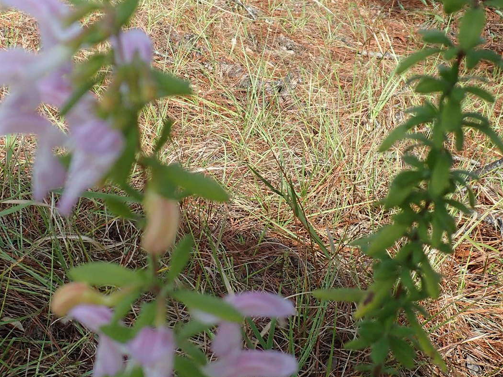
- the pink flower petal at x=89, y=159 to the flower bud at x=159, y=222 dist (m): 0.020
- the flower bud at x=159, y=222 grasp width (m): 0.007
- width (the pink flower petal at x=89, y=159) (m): 0.009
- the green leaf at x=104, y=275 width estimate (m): 0.006
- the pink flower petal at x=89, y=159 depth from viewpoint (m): 0.178
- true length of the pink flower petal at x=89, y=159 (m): 0.022
